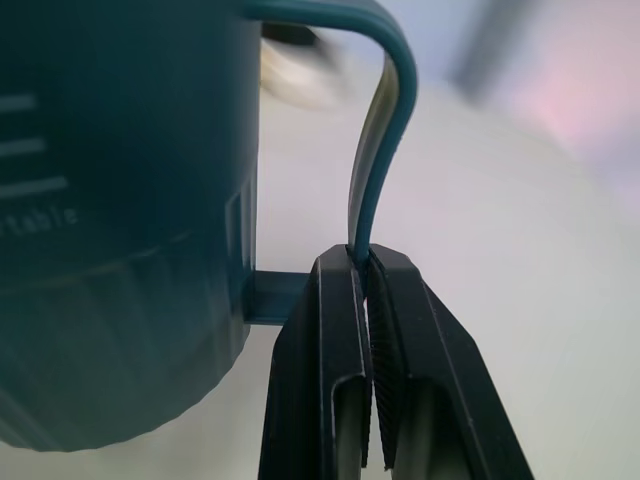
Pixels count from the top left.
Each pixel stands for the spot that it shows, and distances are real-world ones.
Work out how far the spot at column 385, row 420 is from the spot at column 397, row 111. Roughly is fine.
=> 5 cm.
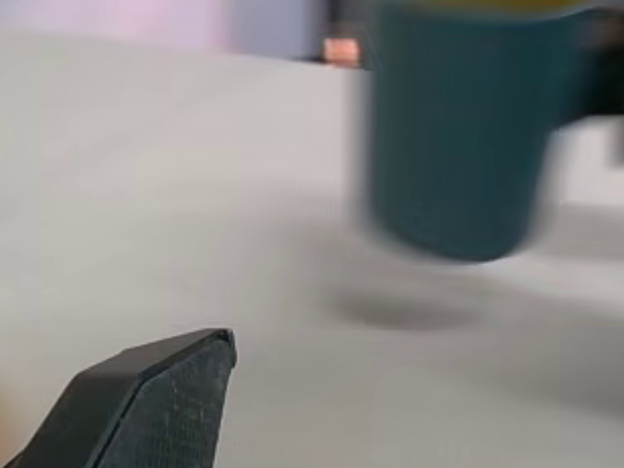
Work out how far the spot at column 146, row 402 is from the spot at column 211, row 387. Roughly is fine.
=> 2 cm.
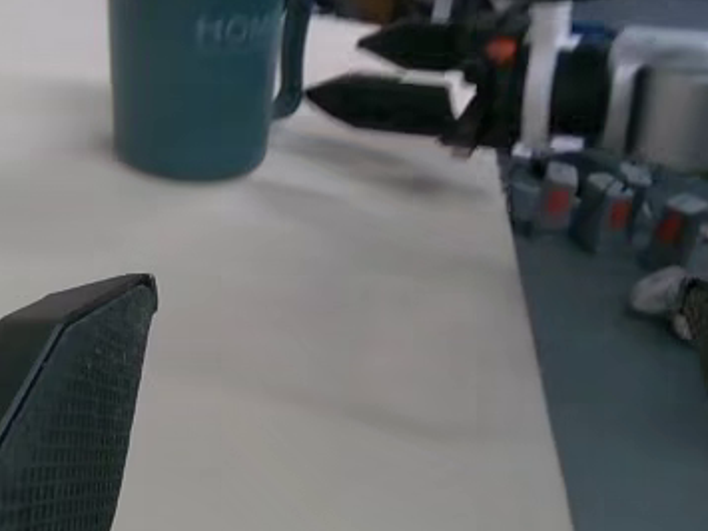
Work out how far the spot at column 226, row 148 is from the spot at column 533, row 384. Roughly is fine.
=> 18 cm.
